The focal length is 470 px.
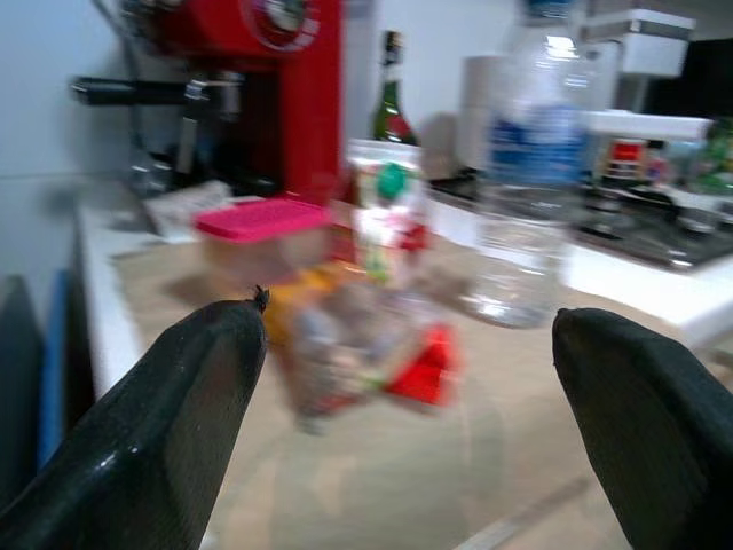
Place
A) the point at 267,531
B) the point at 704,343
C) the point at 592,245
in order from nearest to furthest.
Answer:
the point at 267,531 → the point at 704,343 → the point at 592,245

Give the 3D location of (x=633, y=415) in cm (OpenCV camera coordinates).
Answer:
(4.1, 2.2, 7.1)

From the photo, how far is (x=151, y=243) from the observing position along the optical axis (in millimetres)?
451

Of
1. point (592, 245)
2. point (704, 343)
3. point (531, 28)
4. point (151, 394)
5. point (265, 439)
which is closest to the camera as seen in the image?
point (151, 394)

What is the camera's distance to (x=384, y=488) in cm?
18.6

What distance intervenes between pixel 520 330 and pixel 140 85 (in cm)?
43.6

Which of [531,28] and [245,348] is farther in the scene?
[531,28]

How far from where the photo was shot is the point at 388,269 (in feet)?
1.142

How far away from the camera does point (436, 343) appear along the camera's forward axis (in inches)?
8.90

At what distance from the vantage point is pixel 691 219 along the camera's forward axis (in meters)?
0.515

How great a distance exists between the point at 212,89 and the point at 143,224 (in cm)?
16.0

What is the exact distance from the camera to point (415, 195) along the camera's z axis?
1.159 feet

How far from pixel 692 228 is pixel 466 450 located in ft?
1.477

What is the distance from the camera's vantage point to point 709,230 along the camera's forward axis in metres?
0.492

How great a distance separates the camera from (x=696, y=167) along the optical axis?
81.8cm

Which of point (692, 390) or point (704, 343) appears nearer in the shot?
point (692, 390)

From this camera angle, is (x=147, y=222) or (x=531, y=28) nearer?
(x=531, y=28)

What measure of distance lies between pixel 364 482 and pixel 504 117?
0.680 feet

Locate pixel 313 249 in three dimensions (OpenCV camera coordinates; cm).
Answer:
(-4.2, -2.0, 33.9)

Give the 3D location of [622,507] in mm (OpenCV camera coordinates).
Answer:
(42, 38, 76)

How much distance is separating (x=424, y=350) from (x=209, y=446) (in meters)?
0.163

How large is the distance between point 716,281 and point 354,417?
362 mm

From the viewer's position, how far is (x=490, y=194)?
28.6cm
